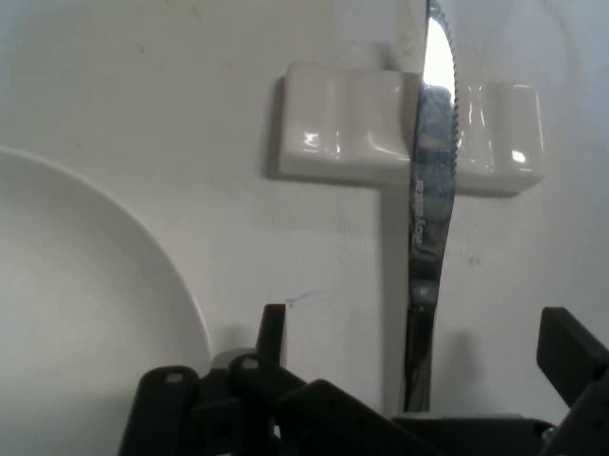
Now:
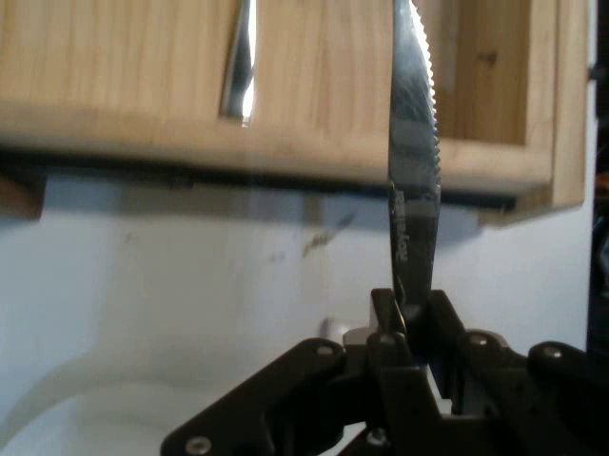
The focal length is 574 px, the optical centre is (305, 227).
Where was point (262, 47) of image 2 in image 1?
out of view
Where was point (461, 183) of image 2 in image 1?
out of view
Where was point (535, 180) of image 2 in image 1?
out of view
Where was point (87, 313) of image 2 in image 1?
out of view
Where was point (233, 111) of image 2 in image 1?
out of view
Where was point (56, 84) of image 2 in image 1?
out of view
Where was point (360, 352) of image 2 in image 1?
on the gripper
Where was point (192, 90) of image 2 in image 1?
out of view
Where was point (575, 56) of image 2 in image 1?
out of view
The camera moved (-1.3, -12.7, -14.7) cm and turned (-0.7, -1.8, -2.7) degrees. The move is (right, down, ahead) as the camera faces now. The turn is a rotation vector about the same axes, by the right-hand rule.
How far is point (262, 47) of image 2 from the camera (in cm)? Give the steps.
Same point in image 1: out of view, so can't triangulate
Depth ≈ 38.0 cm
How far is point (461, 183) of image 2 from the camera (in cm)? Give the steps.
Same point in image 1: out of view, so can't triangulate
Depth ≈ 32.5 cm
